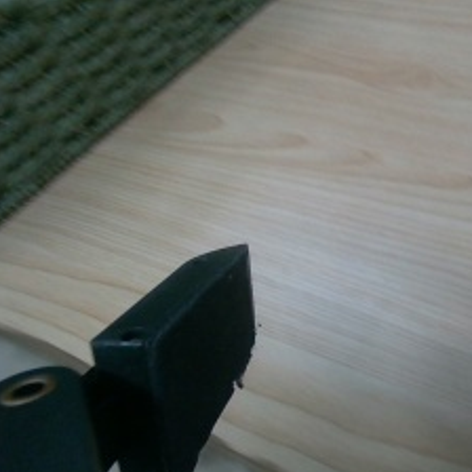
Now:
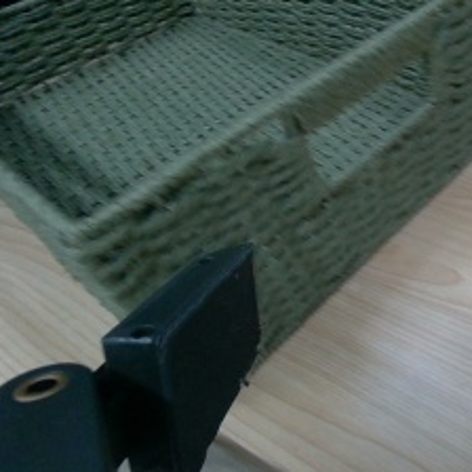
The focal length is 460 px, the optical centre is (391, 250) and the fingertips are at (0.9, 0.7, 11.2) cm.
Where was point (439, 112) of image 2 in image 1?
out of view
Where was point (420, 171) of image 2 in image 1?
[165, 13]
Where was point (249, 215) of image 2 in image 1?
out of view
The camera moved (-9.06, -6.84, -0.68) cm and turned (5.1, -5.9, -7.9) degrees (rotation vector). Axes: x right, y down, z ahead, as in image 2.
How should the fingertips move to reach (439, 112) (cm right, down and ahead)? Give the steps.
Match in image 1: out of view, so can't triangulate
Depth by eye ≈ 24.7 cm
Right of the camera = (x - centre x) * depth / focal length = (439 - 391) * 24.7 / 460 = 2.6 cm
Down from the camera = (y - centre y) * depth / focal length = (112 - 250) * 24.7 / 460 = -7.4 cm
From the fingertips = (right, down, depth) - fingertips = (2.6, -7.4, 24.7) - (0.9, 0.7, 11.2) = (1.7, -8.1, 13.5) cm
Is that point where the fingertips would close? no
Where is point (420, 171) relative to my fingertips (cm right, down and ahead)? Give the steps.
Match in image 1: (165, 13)
Lens distortion: small
With the camera's turn undone = (165, 13) rotated by (-5.1, 5.9, 7.9) degrees = (258, 48)
Parallax in x = 258 - 420 = -162 px
Pixels from centre = 258 - 391 = -133 px
Depth = (focal length * move right - pixels from centre * move ahead) / parallax = (460 * (-9.06) - (-133) * (-0.68)) / (-162) = (-4167.6 - 90.44) / (-162) = -4258.04 / (-162) = 26.3 cm
Right of the camera = (x - centre x) * depth / focal length = (420 - 391) * 26.3 / 460 = 1.7 cm
Down from the camera = (y - centre y) * depth / focal length = (171 - 250) * 26.3 / 460 = -4.5 cm
From the fingertips = (right, down, depth) - fingertips = (1.7, -4.5, 26.3) - (0.9, 0.7, 11.2) = (0.8, -5.2, 15.1) cm
Is that point where the fingertips would close? no
